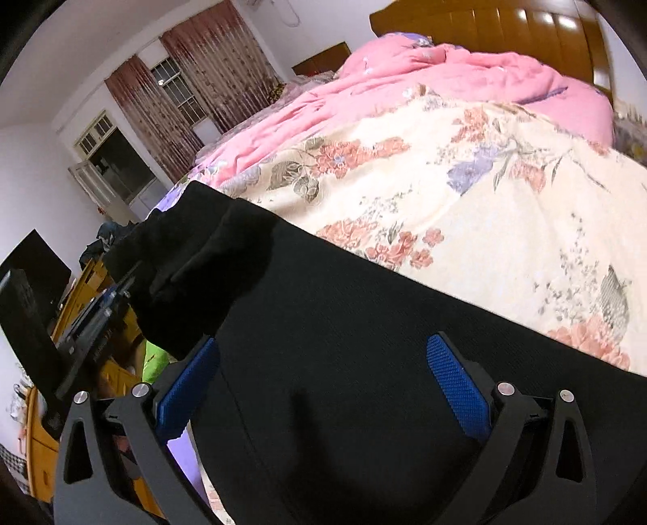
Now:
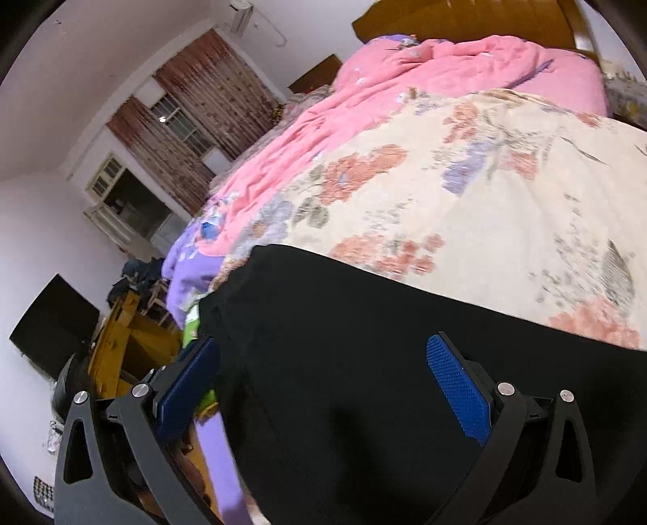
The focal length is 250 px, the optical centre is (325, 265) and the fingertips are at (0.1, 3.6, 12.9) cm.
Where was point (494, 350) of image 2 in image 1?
[494, 357]
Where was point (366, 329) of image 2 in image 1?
[353, 319]
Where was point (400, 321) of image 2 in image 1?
[393, 315]
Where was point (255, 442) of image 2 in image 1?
[220, 426]
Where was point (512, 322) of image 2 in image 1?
[513, 327]
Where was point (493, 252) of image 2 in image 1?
[496, 256]
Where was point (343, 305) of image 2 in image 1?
[329, 289]
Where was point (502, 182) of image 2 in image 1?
[509, 189]
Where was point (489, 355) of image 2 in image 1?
[487, 358]
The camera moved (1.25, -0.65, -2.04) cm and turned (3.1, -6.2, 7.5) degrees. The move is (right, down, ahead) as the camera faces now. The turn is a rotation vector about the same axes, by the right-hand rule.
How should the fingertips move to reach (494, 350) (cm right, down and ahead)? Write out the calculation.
In image 1: (494, 357)
Lens distortion: too large to triangulate
Estimated depth: about 11.4 cm
Right of the camera: about 9.8 cm
Down from the camera: about 4.9 cm
Offset = (right, down, depth) - fingertips = (9.8, 4.9, 11.4) - (0.1, 3.6, 12.9) = (9.7, 1.3, -1.5) cm
Is that point where the fingertips would close? no
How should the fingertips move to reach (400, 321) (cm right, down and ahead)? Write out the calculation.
In image 1: (393, 315)
Lens distortion: small
With the camera's turn undone = (393, 315) rotated by (-3.1, 6.2, -7.5) degrees = (431, 320)
Disparity in x = 431 - 400 = 31 px
Pixels from centre = 431 - 325 = 106 px
Depth = (focal length * move right - pixels from centre * move ahead) / disparity = (250 * 1.25 - 106 * (-2.04)) / 31 = (312.5 - (-216.24)) / 31 = 528.74 / 31 = 17.1 cm
Right of the camera: about 5.4 cm
Down from the camera: about 4.0 cm
Offset = (right, down, depth) - fingertips = (5.4, 4.0, 17.1) - (0.1, 3.6, 12.9) = (5.3, 0.4, 4.2) cm
Is that point where the fingertips would close? no
